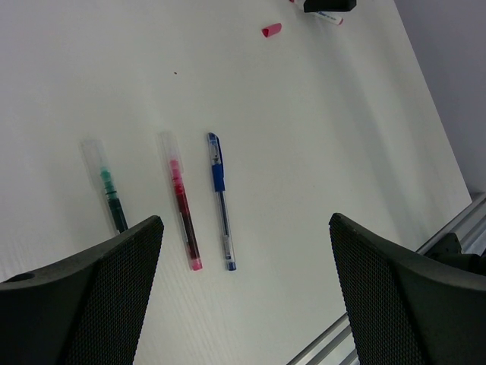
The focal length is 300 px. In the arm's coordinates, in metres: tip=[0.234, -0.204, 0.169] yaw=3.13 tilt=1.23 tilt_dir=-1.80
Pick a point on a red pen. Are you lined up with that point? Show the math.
Red pen: at (169, 141)
Where the gripper would land, going straight down: (160, 245)
Error right in the picture ≈ 0.000 m
Error up in the picture ≈ 0.107 m
Picture right, in the arm's axes = (cos(yaw), sin(yaw)) = (cos(3.13), sin(3.13)) = (-1.000, 0.012)
Picture up, in the arm's axes = (-sin(yaw), cos(yaw)) = (-0.012, -1.000)
Move = error right · picture right + error up · picture up = 0.000 · (-1.000, 0.012) + 0.107 · (-0.012, -1.000) = (-0.001, -0.107) m
Goal = tip + move = (0.234, -0.204) + (-0.001, -0.107) = (0.233, -0.311) m
Length of the move = √((-0.001)² + (-0.107)²) = 0.107 m
Lined up (within 0.02 m)? 0.107 ≥ 0.02, so no
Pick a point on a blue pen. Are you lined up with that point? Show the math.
Blue pen: at (215, 147)
Where the gripper would land, going straight down: (160, 245)
Error right in the picture ≈ 0.049 m
Error up in the picture ≈ 0.108 m
Picture right, in the arm's axes = (cos(yaw), sin(yaw)) = (cos(3.13), sin(3.13)) = (-1.000, 0.012)
Picture up, in the arm's axes = (-sin(yaw), cos(yaw)) = (-0.012, -1.000)
Move = error right · picture right + error up · picture up = 0.049 · (-1.000, 0.012) + 0.108 · (-0.012, -1.000) = (-0.050, -0.107) m
Goal = tip + move = (0.234, -0.204) + (-0.050, -0.107) = (0.184, -0.311) m
Length of the move = √((-0.050)² + (-0.107)²) = 0.118 m
Lined up (within 0.02 m)? 0.118 ≥ 0.02, so no
